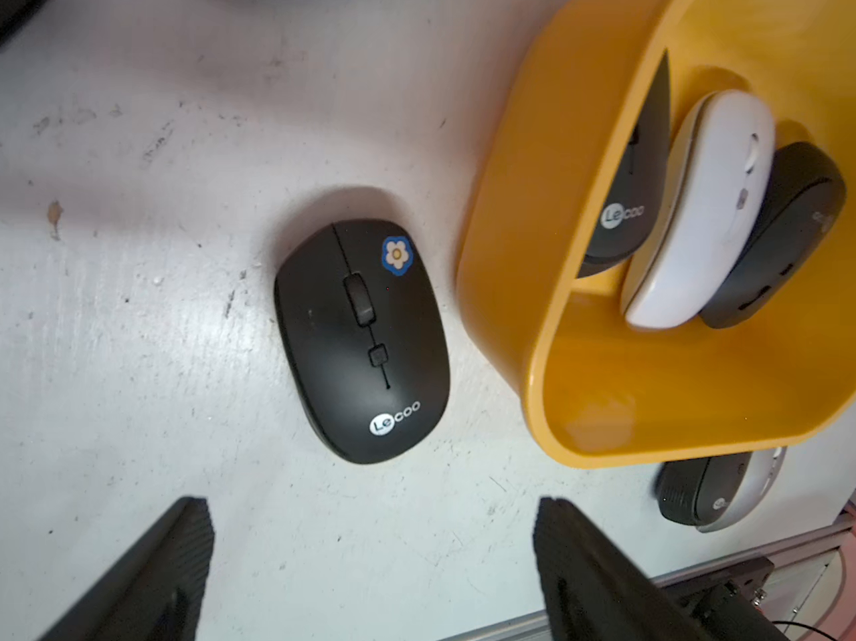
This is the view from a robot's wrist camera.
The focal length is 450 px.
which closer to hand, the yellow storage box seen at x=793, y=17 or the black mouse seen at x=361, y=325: the black mouse
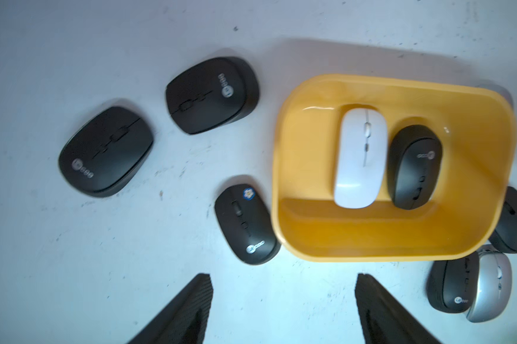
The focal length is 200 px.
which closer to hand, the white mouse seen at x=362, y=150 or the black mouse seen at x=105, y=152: the white mouse
